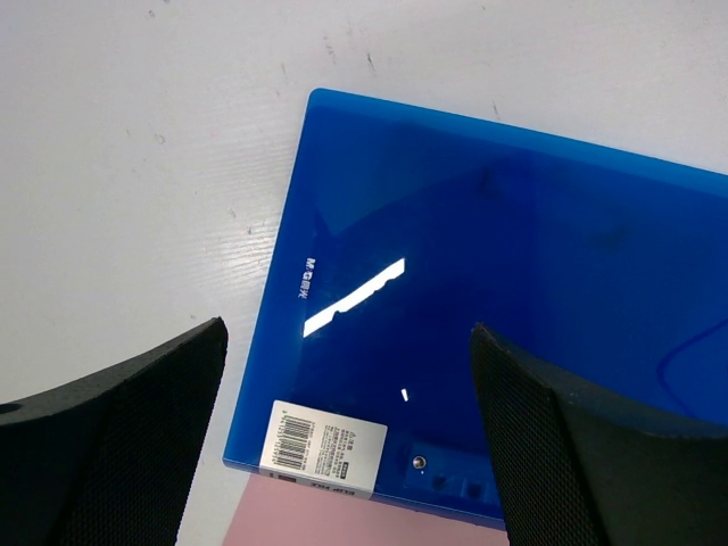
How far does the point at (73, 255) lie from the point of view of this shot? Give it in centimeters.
Approximately 28.2 cm.
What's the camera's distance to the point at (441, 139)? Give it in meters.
0.276 m, roughly.
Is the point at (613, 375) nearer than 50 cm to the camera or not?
Yes
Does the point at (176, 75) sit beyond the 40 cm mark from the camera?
No
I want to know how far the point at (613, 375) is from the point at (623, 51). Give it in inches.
It comes to 8.0 in.
